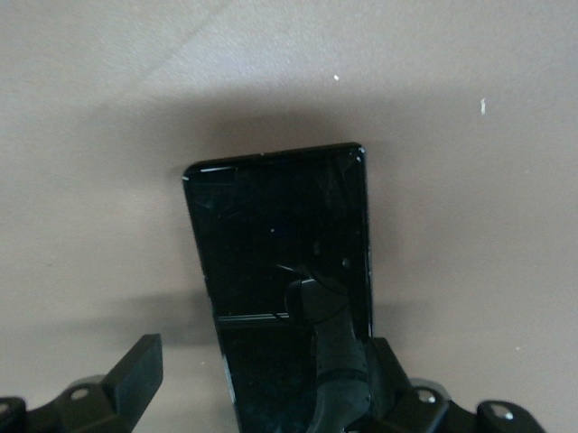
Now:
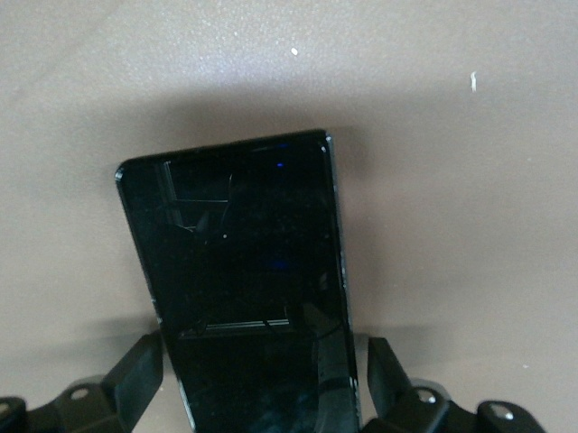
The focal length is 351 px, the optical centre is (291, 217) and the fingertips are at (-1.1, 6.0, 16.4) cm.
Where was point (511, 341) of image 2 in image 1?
[494, 319]
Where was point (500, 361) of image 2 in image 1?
[482, 337]
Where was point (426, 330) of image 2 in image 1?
[415, 306]
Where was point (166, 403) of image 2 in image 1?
[208, 371]
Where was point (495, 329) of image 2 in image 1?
[480, 308]
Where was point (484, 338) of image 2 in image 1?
[468, 316]
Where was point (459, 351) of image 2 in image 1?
[444, 326]
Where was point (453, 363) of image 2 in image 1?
[438, 338]
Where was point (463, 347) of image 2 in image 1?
[448, 323]
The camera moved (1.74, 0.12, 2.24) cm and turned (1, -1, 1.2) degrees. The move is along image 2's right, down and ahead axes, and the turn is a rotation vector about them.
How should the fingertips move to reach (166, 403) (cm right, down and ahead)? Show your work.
Same point in image 1: (208, 371)
Lens distortion: small
Corrected for the turn = (208, 371) rotated by (-1, 1, -1.2) degrees = (217, 379)
Shift in x = 217 - 166 = 51 px
Pixels from centre = 217 - 291 = -74 px
Depth = (focal length * move right - pixels from centre * move ahead) / shift = (351 * 1.74 - (-74) * 2.24) / 51 = (610.74 - (-165.76)) / 51 = 776.5 / 51 = 15.2 cm
Right of the camera ~ -5.5 cm
Down from the camera ~ 8.2 cm
Offset = (right, down, depth) - fingertips = (-5.5, 8.2, 15.2) - (-1.1, 6.0, 16.4) = (-4.4, 2.2, -1.2) cm
Would closing now pinch that exact spot? no
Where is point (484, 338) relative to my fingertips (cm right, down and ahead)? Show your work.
Same point in image 1: (468, 316)
Lens distortion: too large to triangulate
Depth by eye ~ 14.7 cm
Right of the camera = (x - centre x) * depth / focal length = (484 - 291) * 14.7 / 351 = 8.1 cm
Down from the camera = (y - centre y) * depth / focal length = (338 - 217) * 14.7 / 351 = 5.1 cm
Offset = (right, down, depth) - fingertips = (8.1, 5.1, 14.7) - (-1.1, 6.0, 16.4) = (9.2, -0.9, -1.7) cm
Would closing now pinch that exact spot? no
